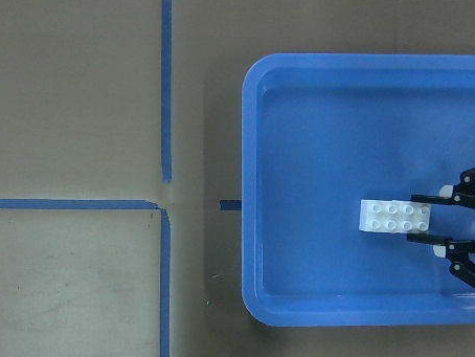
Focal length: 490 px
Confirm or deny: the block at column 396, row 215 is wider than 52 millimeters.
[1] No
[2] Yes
[1]
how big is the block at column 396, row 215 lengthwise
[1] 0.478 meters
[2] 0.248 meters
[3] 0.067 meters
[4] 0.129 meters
[3]
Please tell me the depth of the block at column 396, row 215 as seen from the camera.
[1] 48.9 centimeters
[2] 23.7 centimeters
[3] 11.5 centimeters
[1]
